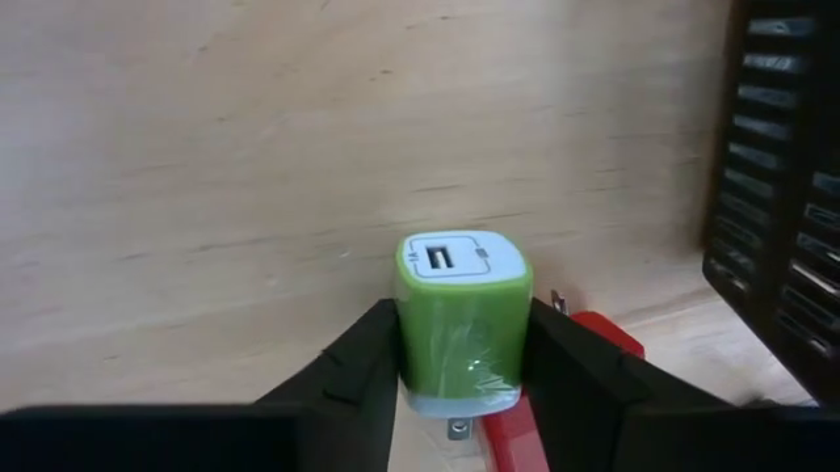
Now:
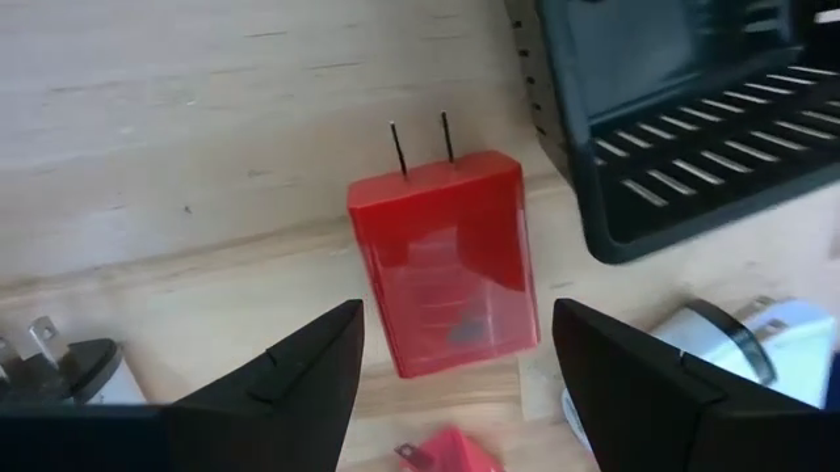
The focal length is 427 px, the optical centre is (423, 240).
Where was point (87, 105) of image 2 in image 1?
[232, 261]
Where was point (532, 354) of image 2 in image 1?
hidden
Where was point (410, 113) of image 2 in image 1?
[557, 257]
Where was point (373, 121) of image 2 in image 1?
hidden
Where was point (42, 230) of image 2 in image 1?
[166, 378]
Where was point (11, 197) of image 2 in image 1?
[137, 350]
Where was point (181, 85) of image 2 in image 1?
[336, 239]
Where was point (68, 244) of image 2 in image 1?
[192, 389]
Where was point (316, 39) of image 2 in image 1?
[482, 193]
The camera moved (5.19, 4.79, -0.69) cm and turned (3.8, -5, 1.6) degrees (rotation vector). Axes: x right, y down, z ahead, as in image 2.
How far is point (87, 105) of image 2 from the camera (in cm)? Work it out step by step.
In image 1: (232, 261)
Lens distortion: small
With the camera's turn undone = (232, 261) rotated by (-3.8, 5, -1.6) degrees = (275, 293)
Parallax in x = 275 - 87 = 188 px
Pixels from centre = 275 - 423 = -148 px
Depth = (focal length * move right - pixels from centre * move ahead) / parallax = (427 * 5.19 - (-148) * (-0.69)) / 188 = (2216.13 - 102.12) / 188 = 2114.01 / 188 = 11.2 cm
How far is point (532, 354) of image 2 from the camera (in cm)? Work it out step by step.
In image 1: hidden, so can't triangulate
Depth by eye ≈ 16.0 cm
